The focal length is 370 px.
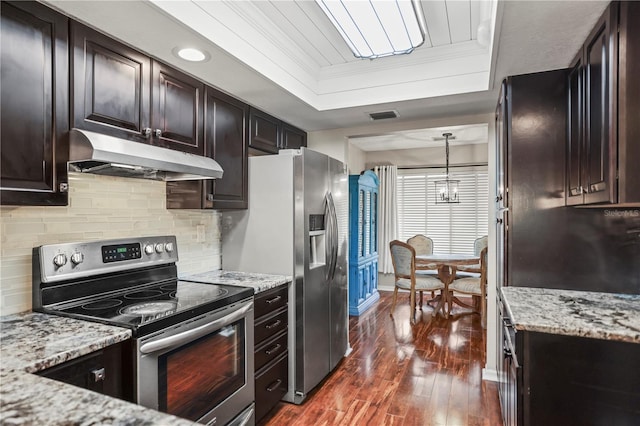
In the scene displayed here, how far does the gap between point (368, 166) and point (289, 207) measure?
4235mm

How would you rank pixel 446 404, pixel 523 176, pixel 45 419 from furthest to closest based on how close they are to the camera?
pixel 446 404 → pixel 523 176 → pixel 45 419

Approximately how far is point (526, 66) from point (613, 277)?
123 centimetres

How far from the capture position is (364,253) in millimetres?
5336

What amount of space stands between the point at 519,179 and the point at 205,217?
214 cm

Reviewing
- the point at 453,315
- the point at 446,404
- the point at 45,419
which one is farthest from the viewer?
the point at 453,315

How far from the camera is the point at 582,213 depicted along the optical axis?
2027 millimetres

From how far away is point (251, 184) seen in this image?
2773 mm

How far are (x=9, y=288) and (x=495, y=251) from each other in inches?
123

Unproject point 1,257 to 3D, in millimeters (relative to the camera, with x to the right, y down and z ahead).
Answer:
(-1382, 193, 1607)

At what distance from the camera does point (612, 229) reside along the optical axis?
6.48ft

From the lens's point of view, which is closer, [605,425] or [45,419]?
[45,419]

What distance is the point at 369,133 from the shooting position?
363 cm

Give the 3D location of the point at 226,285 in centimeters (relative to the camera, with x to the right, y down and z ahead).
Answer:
(-57, 44, 227)

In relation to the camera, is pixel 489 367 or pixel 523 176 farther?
pixel 489 367

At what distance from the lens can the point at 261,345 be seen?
2326 millimetres

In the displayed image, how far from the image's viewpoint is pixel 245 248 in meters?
2.79

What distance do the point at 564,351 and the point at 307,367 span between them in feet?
5.51

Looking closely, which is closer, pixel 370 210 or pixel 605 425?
pixel 605 425

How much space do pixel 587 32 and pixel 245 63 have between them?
168 centimetres

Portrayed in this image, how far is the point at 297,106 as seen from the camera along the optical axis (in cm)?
293

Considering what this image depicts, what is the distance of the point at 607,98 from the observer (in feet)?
4.78

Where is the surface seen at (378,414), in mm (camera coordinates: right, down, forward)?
(391, 1348, 2479)
